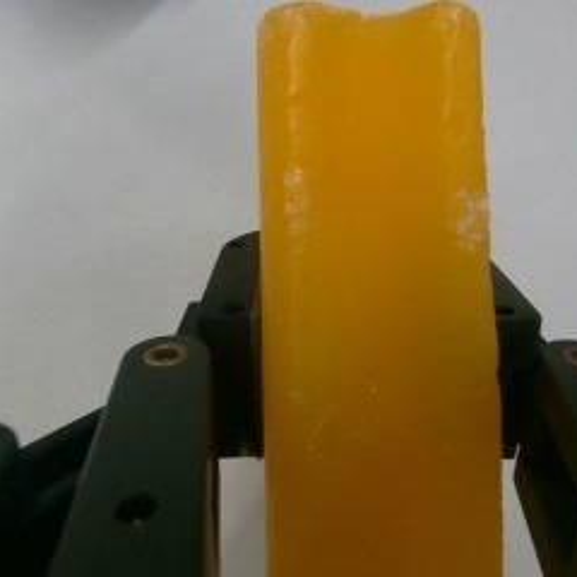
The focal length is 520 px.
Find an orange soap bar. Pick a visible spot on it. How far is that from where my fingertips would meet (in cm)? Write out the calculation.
Where the fingertips would meet: pixel (335, 266), depth ≈ 10.8 cm
Orange soap bar: pixel (381, 390), depth ≈ 7.5 cm
Forward = object depth − fingertip depth = 7.5 − 10.8 = -3.3 cm
Right of the fingertips ≈ 0.5 cm
Down from the fingertips ≈ 1.9 cm
Distance = √(forward² + right² + down²) = √((-3.3)² + 0.5² + 1.9²) = 3.8 cm
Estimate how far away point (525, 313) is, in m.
0.08
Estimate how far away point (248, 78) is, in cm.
19.1
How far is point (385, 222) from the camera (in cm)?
7.6
